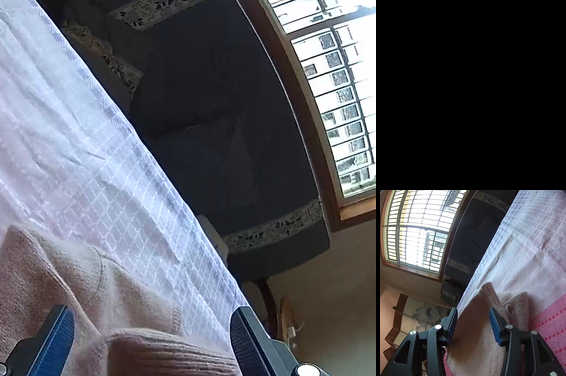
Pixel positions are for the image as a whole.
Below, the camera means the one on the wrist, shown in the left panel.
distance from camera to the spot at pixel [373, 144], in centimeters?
147.6 centimeters

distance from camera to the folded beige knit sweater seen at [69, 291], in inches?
5.4 inches

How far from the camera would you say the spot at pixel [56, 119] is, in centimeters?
22.5 centimeters

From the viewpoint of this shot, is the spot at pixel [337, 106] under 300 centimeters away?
yep

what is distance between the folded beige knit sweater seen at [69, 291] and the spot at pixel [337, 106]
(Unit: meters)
1.600 meters

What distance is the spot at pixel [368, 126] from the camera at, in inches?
56.5 inches

